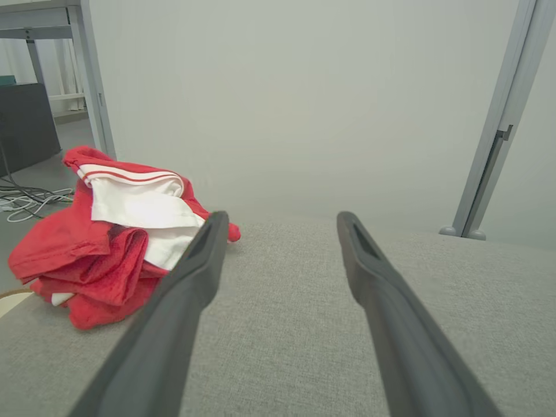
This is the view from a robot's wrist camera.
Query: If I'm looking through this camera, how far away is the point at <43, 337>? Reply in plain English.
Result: The z-distance from the camera to the point at <43, 337> is 262 millimetres.
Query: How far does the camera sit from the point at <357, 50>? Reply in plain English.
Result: The photo places the point at <357, 50> at a depth of 587 millimetres.
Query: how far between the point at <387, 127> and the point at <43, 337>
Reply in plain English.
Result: Measured point to point, the point at <387, 127> and the point at <43, 337> are 671 millimetres apart.
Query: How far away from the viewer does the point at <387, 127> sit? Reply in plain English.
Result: From where the picture was taken, the point at <387, 127> is about 636 millimetres away.
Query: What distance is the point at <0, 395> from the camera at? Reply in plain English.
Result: In this image, the depth of the point at <0, 395> is roughly 215 millimetres.
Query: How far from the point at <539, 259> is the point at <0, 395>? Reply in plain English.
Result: A straight line from the point at <0, 395> to the point at <539, 259> would be 602 millimetres long.
